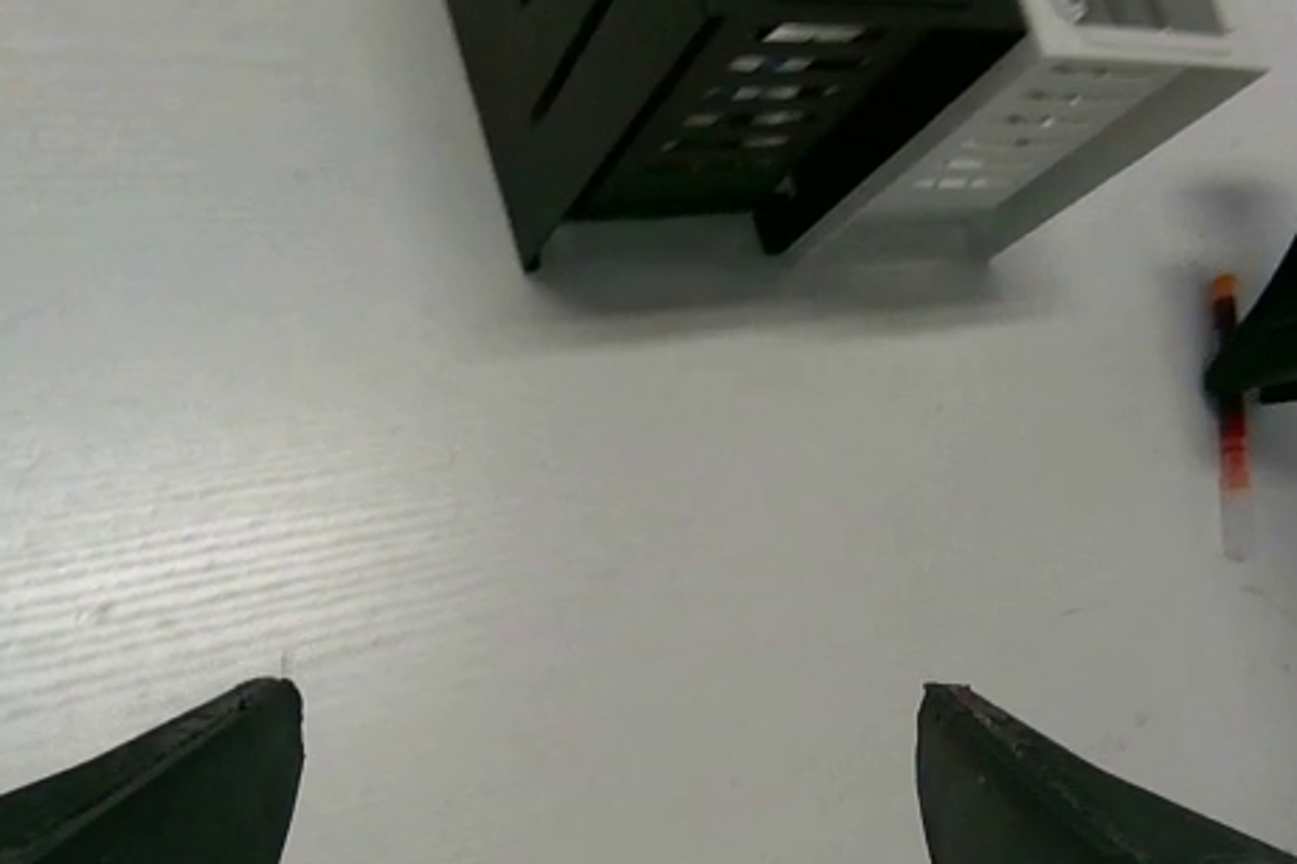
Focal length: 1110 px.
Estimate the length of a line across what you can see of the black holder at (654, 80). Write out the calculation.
Actual span ≈ 15.5 cm
Edges: (474, 83), (972, 83)
Apparent span = 972 − 474 = 498 px
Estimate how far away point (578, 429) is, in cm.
36.0
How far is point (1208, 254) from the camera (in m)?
0.53
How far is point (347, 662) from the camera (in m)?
0.31
